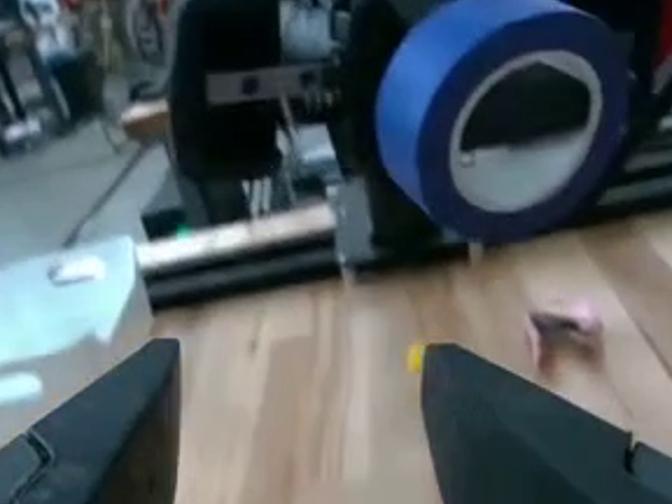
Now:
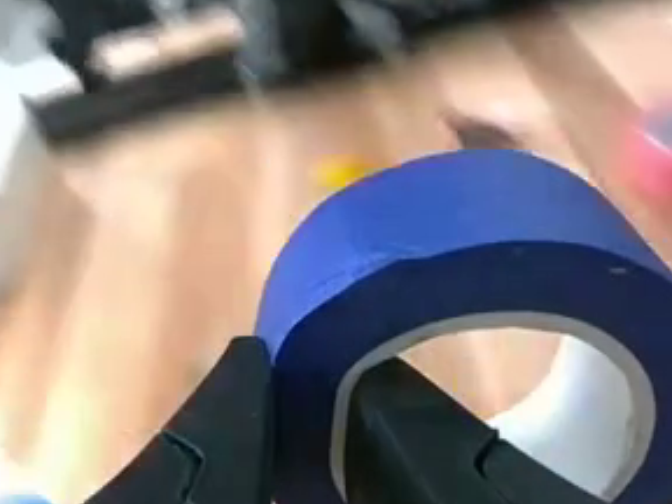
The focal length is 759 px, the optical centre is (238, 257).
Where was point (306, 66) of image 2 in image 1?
[397, 260]
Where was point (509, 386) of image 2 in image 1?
out of view
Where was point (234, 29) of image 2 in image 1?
[329, 219]
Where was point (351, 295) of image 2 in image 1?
moved
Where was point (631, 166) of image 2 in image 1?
out of view
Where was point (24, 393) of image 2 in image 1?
out of view
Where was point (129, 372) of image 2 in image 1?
out of view
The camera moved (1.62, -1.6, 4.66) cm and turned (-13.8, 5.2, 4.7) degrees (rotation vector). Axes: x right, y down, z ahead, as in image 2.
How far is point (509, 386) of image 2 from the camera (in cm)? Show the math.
Same point in image 1: out of view, so can't triangulate
Depth by eye ≈ 33.1 cm
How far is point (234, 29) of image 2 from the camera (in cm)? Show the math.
Same point in image 1: (329, 219)
Lens distortion: small
Without the rotation = (329, 219) rotated by (13.8, -5.2, -4.7) degrees = (251, 26)
Parallax in x = 251 - 234 = 17 px
Pixels from centre = 251 - 238 = 13 px
Depth = (focal length × move right - pixels from centre × move ahead) / parallax = (759 × 1.62 - 13 × 4.66) / 17 = (1229.58 - 60.58) / 17 = 1169 / 17 = 68.8 cm
